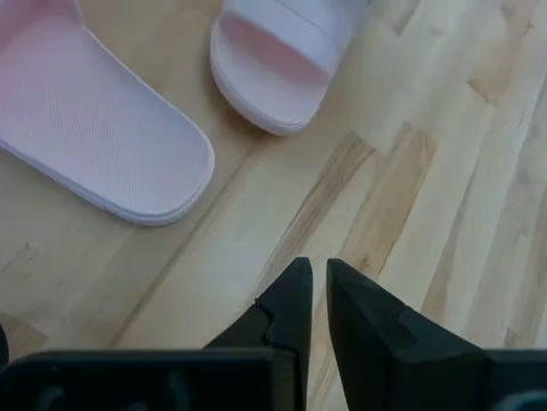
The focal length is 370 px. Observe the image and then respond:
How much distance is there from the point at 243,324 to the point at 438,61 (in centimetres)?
36.6

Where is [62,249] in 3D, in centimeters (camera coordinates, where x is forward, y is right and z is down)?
(22.5, -12.7, 2.7)

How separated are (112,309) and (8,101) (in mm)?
144

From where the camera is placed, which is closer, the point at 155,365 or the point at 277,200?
the point at 155,365

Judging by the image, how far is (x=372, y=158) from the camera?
305 millimetres

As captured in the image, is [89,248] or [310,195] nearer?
[89,248]

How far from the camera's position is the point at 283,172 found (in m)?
0.28

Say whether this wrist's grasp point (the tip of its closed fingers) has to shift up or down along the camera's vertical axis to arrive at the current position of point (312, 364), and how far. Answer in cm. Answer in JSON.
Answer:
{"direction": "down", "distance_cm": 9.0}

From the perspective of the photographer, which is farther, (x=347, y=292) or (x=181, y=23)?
(x=181, y=23)

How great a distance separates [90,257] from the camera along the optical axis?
22.9cm

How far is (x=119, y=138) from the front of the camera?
248 millimetres

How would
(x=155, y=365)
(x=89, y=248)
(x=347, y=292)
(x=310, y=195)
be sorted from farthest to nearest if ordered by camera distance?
(x=310, y=195) > (x=89, y=248) > (x=347, y=292) > (x=155, y=365)

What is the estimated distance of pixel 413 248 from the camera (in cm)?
29.7

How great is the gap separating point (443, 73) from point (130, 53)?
28.0 centimetres

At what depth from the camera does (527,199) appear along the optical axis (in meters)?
0.35

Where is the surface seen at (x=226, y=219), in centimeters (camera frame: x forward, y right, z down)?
(25.8, -3.3, 1.0)

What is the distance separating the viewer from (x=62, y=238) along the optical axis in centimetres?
22.7

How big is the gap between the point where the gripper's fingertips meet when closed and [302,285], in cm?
2.6

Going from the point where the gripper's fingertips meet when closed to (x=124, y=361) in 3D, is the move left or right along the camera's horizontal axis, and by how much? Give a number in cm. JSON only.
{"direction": "left", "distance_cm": 2.8}

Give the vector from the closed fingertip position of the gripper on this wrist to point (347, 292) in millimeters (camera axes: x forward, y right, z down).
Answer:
(-29, 2, -1)

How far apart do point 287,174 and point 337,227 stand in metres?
0.06

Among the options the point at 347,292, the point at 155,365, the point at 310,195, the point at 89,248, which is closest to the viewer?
the point at 155,365

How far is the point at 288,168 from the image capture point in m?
0.28

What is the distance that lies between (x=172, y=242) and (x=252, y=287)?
2.41 inches

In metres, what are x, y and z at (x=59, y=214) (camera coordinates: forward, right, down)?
(0.229, -0.131, 0.005)

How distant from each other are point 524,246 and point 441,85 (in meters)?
0.17

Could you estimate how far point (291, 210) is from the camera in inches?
10.77
